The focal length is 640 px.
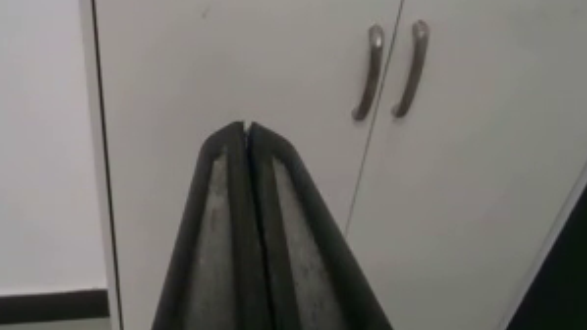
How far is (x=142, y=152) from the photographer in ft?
1.492

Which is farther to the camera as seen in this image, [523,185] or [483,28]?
[523,185]

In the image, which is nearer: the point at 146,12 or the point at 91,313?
the point at 146,12

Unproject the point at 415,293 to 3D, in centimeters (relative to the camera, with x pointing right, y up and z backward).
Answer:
(11.7, -12.7, -66.1)

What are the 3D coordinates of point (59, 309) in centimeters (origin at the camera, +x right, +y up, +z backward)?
(-33.6, -20.7, -88.5)

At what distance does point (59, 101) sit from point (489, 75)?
0.439 metres

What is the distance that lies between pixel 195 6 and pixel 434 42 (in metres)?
0.172

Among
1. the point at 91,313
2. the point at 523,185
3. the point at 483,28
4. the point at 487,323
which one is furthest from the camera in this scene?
the point at 91,313

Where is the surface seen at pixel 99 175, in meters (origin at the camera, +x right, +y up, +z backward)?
(-0.141, -0.008, -0.452)

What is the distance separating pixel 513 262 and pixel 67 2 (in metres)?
0.505

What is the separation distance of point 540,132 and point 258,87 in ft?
0.806

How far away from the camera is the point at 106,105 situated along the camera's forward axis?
42.1 centimetres

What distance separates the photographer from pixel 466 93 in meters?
0.503

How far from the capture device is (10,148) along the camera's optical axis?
70.4cm

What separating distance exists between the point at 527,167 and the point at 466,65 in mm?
138

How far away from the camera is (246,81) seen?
1.446ft

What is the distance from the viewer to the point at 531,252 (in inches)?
25.94

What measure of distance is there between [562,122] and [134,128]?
34.1 cm

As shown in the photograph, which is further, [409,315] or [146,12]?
[409,315]

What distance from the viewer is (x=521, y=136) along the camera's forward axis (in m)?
0.550

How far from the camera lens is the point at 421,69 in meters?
0.468

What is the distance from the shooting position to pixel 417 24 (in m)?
0.448

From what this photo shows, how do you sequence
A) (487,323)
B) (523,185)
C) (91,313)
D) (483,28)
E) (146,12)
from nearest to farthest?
(146,12)
(483,28)
(523,185)
(487,323)
(91,313)
